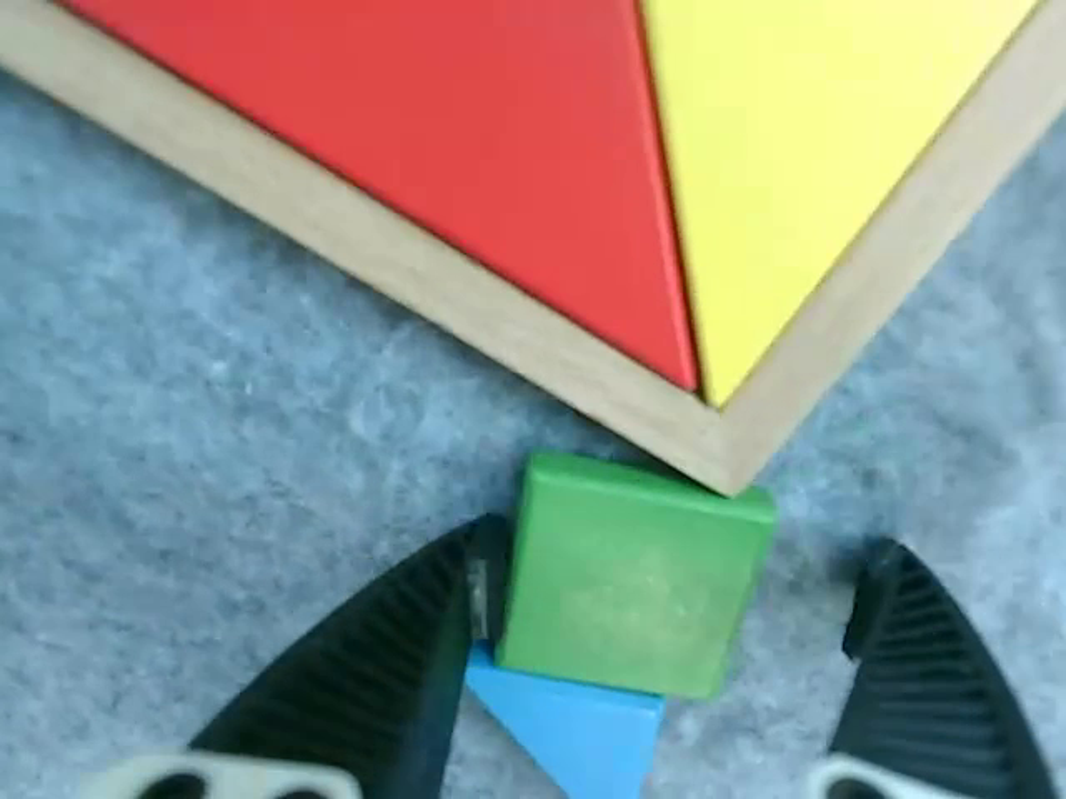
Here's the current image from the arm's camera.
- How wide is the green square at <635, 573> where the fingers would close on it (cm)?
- 3.4 centimeters, roughly.
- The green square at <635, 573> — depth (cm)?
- The camera is 10.7 centimeters from the green square at <635, 573>.
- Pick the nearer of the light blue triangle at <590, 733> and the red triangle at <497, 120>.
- The red triangle, by the look of it.
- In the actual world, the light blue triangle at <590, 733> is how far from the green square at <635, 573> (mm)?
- Close to 30 millimeters.
